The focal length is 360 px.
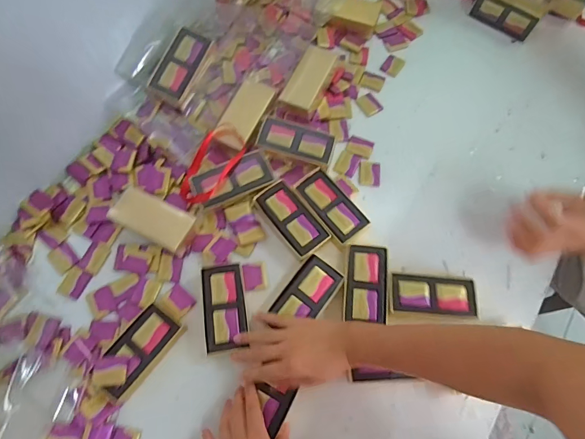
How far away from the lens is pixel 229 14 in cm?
64.1

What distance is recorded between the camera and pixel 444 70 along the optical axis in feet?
2.115

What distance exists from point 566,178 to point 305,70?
17.94 inches

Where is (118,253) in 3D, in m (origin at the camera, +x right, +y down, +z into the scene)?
(-0.253, 0.049, 0.520)

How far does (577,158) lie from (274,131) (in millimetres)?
488

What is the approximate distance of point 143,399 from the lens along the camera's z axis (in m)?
0.457

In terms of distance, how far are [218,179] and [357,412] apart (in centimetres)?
36.9

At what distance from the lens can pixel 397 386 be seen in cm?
47.2

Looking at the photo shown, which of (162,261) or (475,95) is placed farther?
(475,95)

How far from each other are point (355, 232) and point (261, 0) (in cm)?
47.4

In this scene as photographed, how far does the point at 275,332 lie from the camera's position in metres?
0.443

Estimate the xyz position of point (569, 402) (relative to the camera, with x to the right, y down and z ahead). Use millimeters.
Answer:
(190, 125, 245)

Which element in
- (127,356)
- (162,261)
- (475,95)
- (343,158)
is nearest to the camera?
(127,356)

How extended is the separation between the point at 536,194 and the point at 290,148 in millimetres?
330

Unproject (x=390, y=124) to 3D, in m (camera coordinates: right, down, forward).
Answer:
(0.167, -0.161, 0.609)

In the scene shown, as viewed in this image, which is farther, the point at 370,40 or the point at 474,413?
the point at 370,40

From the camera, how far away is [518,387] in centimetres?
28.2

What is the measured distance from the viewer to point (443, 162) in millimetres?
591

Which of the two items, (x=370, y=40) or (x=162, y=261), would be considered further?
(x=370, y=40)

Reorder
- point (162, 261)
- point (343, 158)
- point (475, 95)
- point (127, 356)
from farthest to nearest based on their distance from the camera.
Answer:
point (475, 95), point (343, 158), point (162, 261), point (127, 356)

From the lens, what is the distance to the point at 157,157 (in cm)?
55.8

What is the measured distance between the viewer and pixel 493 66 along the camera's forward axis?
2.134 feet

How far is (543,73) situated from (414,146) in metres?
0.285
